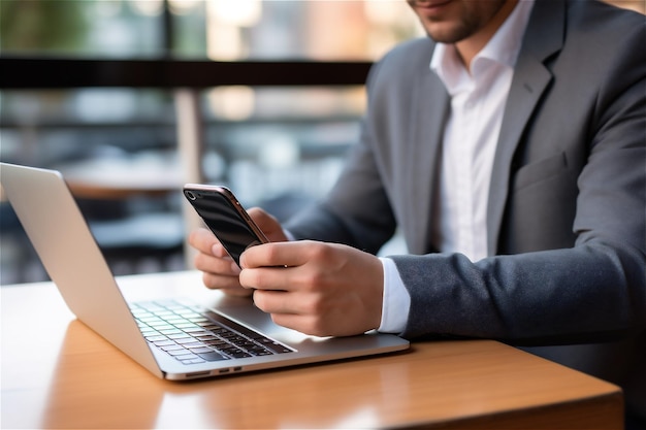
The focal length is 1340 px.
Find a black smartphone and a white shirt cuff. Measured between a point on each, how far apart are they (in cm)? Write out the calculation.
Black smartphone: pixel (225, 218), depth: about 151.7 cm
White shirt cuff: pixel (393, 299), depth: about 153.0 cm
Offset in the image plane: about 21.3 cm
Depth offset = 153.0 - 151.7 = 1.3 cm
Total distance = sqrt(offset in the image plane^2 + depth offset^2) = sqrt(21.3^2 + 1.3^2) = 21.3 cm
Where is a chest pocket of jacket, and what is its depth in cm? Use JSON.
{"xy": [540, 170], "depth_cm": 195.2}
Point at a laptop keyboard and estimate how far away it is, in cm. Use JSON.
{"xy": [198, 334], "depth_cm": 155.2}
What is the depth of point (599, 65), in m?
1.919
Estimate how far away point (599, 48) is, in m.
1.933
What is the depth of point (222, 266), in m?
1.770
